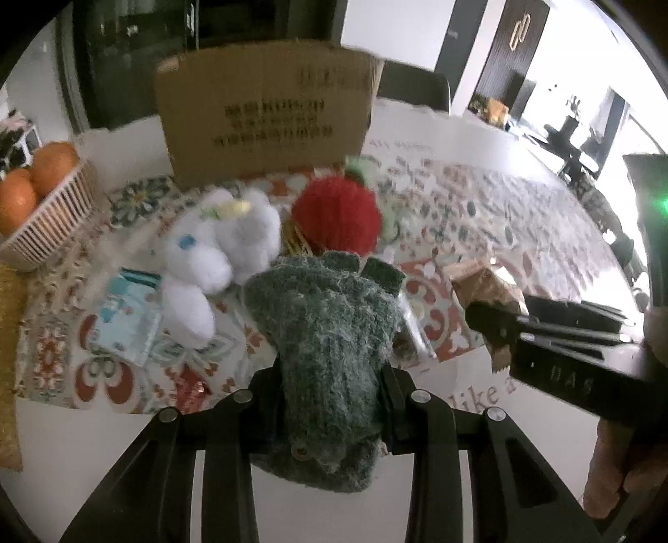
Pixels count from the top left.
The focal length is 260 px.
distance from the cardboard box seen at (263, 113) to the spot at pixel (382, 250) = 7.3 inches.
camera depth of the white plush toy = 6.2 inches.
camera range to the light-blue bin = Not in frame.
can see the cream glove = Nope.
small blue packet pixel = (130, 318)
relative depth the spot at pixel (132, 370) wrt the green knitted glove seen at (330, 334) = 2.5 inches.
